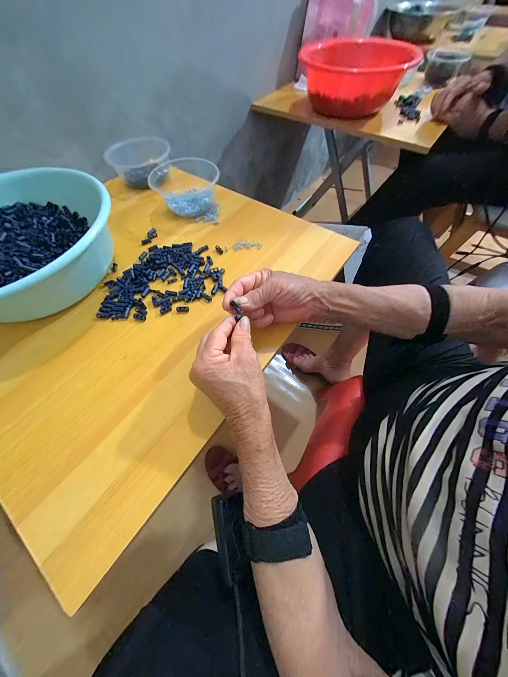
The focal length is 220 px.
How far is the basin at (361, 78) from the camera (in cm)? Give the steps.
Opposite edges: (298, 57), (423, 57)
Physical span ≈ 37.3 cm
Span in pixels = 423 - 298 = 125 px
Depth = focal length × physical span / span in pixels = 220 × 37.3 / 125 = 65.6 cm
